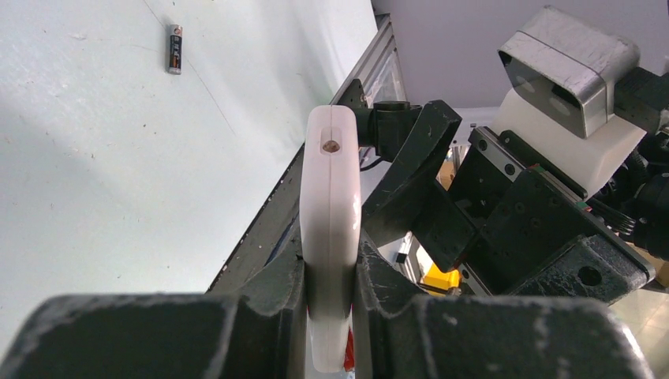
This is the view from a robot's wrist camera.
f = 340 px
Would the spot at x=567, y=152 be farther from the viewpoint than the spot at x=105, y=64? True or false?
false

So is the spot at x=365, y=186 further from the camera than 30 cm, would you say? True or false?
true

In this picture, how far from the camera is the spot at x=177, y=234?
It's 32.9 cm away.

